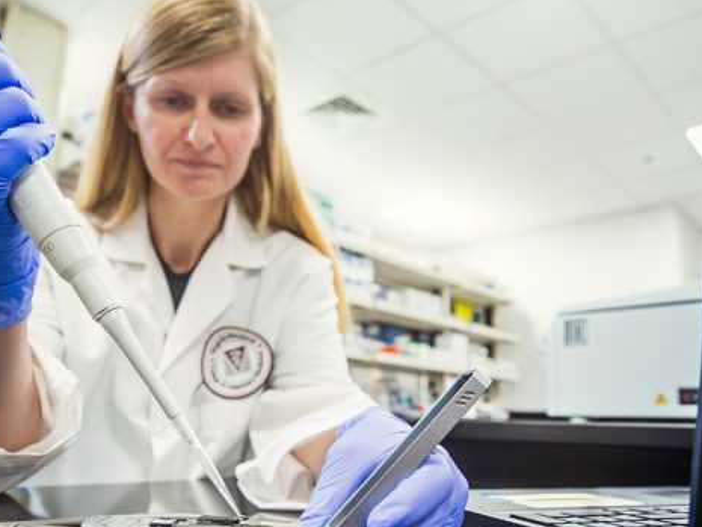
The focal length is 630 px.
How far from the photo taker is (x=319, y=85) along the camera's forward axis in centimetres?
324

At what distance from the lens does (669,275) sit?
4789 millimetres

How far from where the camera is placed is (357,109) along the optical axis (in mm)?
3501

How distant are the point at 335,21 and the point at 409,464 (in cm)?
263

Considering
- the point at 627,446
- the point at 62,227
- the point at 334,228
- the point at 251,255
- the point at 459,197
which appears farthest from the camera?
the point at 459,197

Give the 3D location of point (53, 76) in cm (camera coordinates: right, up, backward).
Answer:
(-136, 86, -284)

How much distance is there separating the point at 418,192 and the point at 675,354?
293cm

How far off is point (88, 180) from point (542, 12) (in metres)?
2.14

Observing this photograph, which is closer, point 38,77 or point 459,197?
point 38,77

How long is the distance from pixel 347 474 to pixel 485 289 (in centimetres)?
484

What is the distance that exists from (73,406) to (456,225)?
4892 mm

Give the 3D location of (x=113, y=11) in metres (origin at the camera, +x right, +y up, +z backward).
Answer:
(-1.04, 1.10, -2.74)

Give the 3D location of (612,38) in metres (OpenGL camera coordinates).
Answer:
(1.13, 0.97, -2.81)

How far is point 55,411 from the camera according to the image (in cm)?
71

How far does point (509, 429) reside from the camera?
1060mm

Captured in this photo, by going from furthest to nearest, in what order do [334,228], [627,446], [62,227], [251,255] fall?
[334,228] > [251,255] > [627,446] > [62,227]

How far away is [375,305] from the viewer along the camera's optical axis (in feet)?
13.4

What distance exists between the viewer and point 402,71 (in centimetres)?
311

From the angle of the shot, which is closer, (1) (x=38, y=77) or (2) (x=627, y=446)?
(2) (x=627, y=446)

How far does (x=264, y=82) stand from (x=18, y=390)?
682 millimetres

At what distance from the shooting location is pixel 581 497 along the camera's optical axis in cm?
62

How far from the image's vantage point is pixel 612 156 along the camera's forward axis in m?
4.00

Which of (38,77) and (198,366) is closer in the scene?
(198,366)
